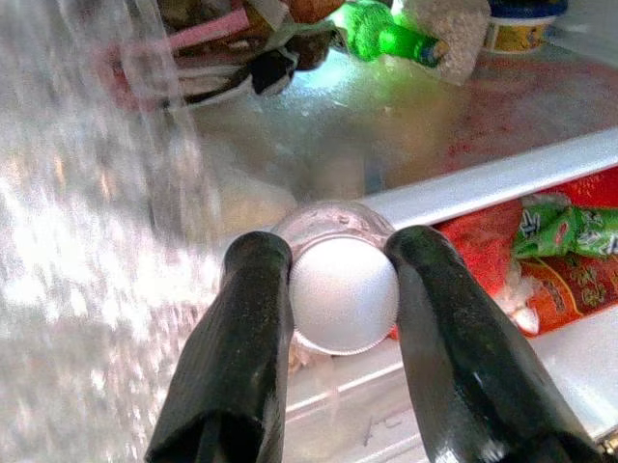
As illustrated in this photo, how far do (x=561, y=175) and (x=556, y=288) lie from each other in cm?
18.2

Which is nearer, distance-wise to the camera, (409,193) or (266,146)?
(409,193)

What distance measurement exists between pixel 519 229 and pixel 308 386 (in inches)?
10.40

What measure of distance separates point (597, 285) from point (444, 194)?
28.5 centimetres

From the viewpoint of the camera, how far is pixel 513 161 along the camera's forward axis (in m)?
0.307

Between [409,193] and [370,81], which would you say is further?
[370,81]

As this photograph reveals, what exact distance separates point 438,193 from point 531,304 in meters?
0.217

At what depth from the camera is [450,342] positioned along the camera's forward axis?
0.202 feet

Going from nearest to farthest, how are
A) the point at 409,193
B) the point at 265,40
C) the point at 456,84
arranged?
the point at 409,193 < the point at 265,40 < the point at 456,84

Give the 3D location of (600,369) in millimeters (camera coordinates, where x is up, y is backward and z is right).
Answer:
(-208, -576, 422)

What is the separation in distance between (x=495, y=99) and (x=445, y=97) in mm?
51

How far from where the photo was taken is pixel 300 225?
0.126 m

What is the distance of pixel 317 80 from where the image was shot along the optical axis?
17.68 inches

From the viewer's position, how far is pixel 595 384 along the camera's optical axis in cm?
59.0

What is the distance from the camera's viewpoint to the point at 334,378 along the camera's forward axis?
0.393 metres

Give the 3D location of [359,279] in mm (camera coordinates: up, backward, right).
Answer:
(-12, -92, 11)

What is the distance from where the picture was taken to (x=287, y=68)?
377mm

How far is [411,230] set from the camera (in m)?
0.098

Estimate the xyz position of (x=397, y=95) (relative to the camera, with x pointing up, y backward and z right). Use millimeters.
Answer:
(149, -435, 93)

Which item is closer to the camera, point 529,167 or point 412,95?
point 529,167

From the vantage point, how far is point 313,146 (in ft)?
1.289

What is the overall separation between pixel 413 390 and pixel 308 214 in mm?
69

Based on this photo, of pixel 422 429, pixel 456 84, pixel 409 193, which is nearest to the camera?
pixel 422 429
